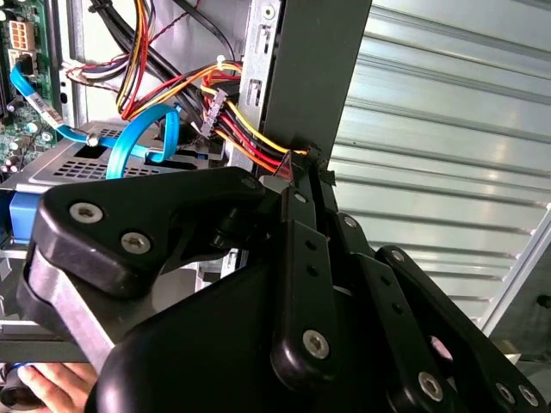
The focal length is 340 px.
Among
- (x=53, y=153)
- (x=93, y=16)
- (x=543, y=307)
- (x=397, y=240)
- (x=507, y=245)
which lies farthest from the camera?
(x=543, y=307)

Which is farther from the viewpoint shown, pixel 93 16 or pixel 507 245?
pixel 507 245

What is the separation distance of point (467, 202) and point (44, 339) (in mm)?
440

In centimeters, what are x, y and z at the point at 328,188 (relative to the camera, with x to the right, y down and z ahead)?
(2.4, -0.7, 14.9)

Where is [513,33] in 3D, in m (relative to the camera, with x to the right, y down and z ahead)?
(0.238, -0.170, 0.335)

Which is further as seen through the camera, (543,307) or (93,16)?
(543,307)

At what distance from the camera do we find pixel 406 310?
0.089 meters

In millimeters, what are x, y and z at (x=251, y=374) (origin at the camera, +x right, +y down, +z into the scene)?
(-4, 31, 62)

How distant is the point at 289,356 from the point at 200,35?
288 mm

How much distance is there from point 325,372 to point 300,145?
122mm

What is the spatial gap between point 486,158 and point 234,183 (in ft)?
1.269

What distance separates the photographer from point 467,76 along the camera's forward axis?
34.5 centimetres

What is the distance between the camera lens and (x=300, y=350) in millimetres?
62

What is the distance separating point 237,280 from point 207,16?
0.270 metres

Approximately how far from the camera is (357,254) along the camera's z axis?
105 millimetres

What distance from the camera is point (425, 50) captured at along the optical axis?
32.9cm

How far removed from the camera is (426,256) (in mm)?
447

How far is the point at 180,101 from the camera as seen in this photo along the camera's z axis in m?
0.245

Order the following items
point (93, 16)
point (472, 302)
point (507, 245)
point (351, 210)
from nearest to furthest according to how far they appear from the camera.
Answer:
1. point (93, 16)
2. point (351, 210)
3. point (507, 245)
4. point (472, 302)

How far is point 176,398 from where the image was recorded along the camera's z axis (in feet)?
0.173

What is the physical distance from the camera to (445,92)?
13.76 inches

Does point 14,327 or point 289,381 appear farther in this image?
point 14,327

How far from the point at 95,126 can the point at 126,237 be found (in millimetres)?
257
